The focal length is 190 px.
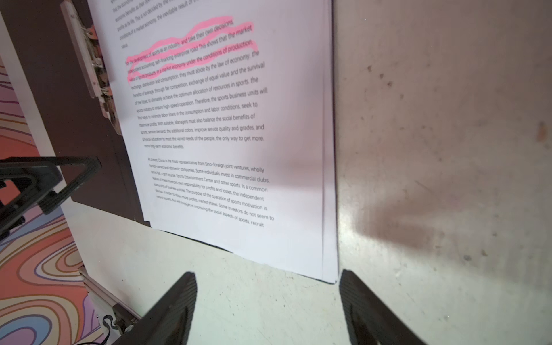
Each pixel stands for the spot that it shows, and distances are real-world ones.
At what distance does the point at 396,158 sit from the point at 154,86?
0.187m

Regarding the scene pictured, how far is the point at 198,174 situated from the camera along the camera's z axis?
17.0 cm

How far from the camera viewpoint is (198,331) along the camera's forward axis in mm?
255

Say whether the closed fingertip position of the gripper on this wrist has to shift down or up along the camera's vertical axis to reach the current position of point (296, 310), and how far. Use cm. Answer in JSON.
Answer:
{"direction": "down", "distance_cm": 5.3}

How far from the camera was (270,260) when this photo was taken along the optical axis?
0.153m

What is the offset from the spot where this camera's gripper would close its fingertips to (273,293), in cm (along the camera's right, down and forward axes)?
(0.7, 4.6, 6.9)

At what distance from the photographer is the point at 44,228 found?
0.472 metres

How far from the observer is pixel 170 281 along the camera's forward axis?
259mm

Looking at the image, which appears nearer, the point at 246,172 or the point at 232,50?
the point at 232,50

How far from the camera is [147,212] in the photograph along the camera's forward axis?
237 millimetres

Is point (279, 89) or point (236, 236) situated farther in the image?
point (236, 236)

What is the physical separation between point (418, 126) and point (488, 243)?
5.7 centimetres

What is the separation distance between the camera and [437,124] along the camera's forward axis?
83 millimetres

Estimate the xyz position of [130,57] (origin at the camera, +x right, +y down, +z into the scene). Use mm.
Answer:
(-122, -97, 174)

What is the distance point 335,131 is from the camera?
0.344 ft

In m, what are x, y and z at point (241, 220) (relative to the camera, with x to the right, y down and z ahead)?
(-0.020, 0.037, 0.158)

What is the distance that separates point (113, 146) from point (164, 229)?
11.4cm

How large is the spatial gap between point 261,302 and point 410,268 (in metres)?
0.124

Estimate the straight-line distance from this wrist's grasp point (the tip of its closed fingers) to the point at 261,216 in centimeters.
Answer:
5.5

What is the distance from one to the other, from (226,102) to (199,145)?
44mm

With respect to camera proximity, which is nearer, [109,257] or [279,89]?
[279,89]

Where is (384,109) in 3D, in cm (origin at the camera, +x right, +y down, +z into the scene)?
(5.6, -2.8, 9.1)

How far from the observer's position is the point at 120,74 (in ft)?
0.620

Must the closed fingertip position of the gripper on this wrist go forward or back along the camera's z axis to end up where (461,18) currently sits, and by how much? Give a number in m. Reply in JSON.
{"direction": "back", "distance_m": 0.022}

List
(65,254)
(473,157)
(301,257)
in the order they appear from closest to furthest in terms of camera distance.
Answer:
1. (473,157)
2. (301,257)
3. (65,254)

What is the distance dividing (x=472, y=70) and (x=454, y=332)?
4.73 inches

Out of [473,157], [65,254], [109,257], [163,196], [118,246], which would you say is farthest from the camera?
[65,254]
